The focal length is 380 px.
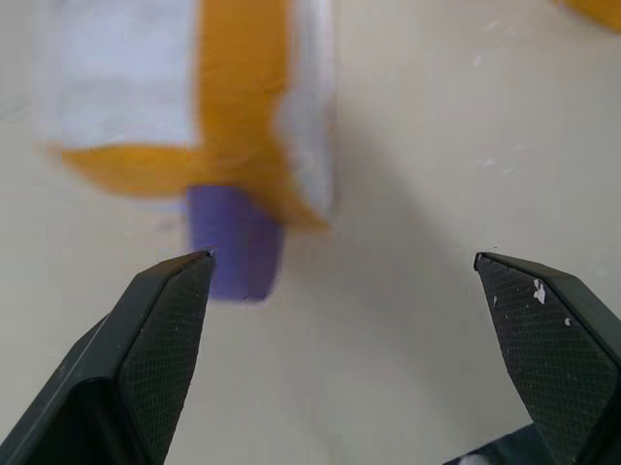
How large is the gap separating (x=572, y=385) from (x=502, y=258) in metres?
0.03

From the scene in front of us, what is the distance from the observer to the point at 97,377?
5.6 cm

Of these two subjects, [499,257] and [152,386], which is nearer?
[152,386]

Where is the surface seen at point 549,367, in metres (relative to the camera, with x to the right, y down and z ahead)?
(0.046, 0.026, 0.072)

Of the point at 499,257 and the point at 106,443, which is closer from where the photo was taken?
the point at 106,443

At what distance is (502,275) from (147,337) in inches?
3.04

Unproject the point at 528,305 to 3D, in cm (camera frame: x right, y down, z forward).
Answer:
(4.6, 1.5, 8.0)

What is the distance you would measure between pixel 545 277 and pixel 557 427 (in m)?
0.03

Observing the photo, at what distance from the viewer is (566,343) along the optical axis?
68 mm

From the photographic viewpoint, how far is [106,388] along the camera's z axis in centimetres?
5.6

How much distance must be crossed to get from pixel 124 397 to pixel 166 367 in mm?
13

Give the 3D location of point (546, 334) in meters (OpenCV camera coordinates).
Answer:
(0.046, 0.020, 0.073)

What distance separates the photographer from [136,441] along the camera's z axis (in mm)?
61

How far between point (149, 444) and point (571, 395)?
7.3cm

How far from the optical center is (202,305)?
0.308 ft

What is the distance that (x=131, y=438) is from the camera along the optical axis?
60mm

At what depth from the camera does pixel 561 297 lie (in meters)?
0.07

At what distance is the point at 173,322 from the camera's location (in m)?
0.07

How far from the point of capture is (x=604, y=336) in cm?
6.1

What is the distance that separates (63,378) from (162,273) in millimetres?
25
